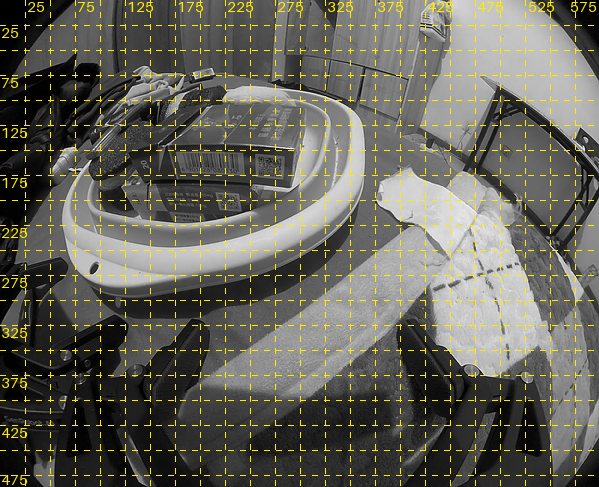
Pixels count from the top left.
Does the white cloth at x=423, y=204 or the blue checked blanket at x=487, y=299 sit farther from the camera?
The white cloth
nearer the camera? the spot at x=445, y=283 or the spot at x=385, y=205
The spot at x=445, y=283
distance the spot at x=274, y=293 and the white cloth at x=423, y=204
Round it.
15 cm
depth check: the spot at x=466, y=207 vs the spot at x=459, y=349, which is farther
The spot at x=466, y=207
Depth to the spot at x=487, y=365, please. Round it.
11 cm
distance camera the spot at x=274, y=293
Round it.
14 cm
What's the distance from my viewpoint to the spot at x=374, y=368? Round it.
11 cm
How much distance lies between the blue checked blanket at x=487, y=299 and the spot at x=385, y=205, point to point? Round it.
11 cm
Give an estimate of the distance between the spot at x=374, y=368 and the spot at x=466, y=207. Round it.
18 cm
